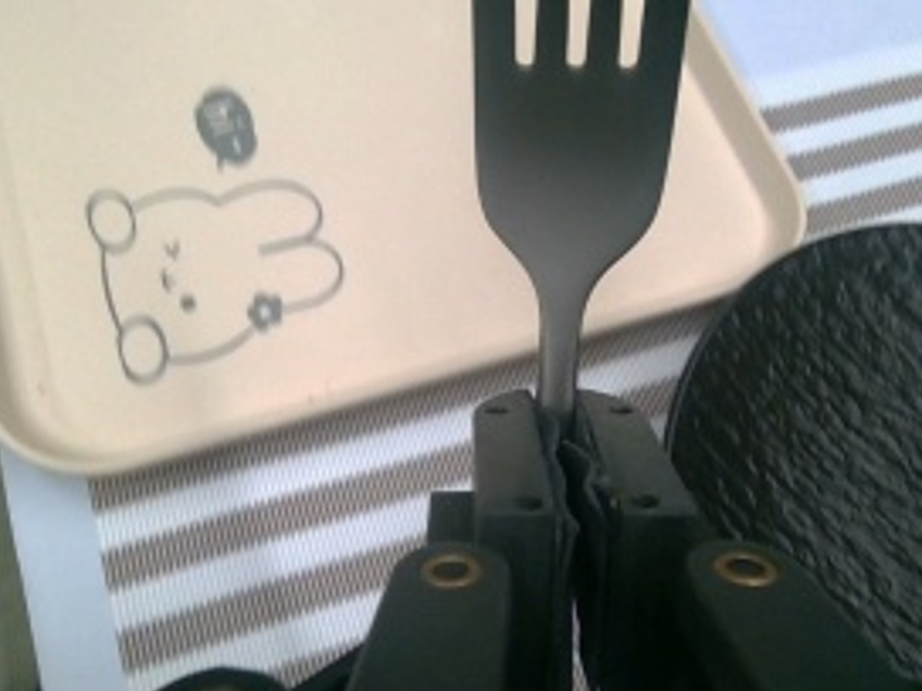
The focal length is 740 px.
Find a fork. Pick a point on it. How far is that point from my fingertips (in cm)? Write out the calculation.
Where the fingertips would meet: at (544, 462), depth ≈ 11.2 cm
Fork: at (571, 120), depth ≈ 10.3 cm
Ahead = object depth - fingertip depth = 10.3 - 11.2 = -0.9 cm
Right of the fingertips ≈ 0.3 cm
Down from the fingertips ≈ -4.9 cm
Straight-line distance = sqrt(ahead^2 + right^2 + down^2) = sqrt((-0.9)^2 + 0.3^2 + (-4.9)^2) = 5.0 cm
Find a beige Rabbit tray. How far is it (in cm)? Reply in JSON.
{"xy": [235, 269], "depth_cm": 23.4}
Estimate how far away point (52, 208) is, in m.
0.233
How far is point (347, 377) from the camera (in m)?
0.226
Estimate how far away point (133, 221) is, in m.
0.235
